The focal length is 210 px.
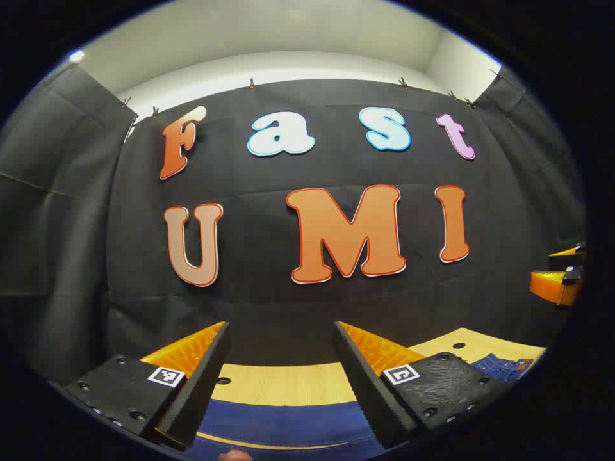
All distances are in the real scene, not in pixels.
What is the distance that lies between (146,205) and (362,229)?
816 millimetres

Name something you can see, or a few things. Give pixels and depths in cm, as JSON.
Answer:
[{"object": "light wooden table", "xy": [286, 383], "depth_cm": 51.2}]

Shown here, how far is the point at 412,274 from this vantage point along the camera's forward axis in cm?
65.1

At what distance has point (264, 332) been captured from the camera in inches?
25.19

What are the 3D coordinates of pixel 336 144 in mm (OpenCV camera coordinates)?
(119, -370, 713)

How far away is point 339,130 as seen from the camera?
2.357 feet

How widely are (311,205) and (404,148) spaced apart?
464mm

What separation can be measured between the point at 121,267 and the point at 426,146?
1.361 meters

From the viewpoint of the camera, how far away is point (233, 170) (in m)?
0.663

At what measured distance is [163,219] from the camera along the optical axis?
0.622 m

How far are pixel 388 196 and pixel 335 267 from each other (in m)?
0.337

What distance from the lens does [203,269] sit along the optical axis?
62.5cm

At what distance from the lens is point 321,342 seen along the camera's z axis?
66.3cm

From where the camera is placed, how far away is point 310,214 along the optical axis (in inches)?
25.95

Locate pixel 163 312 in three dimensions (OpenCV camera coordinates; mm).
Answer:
(-551, 368, 590)
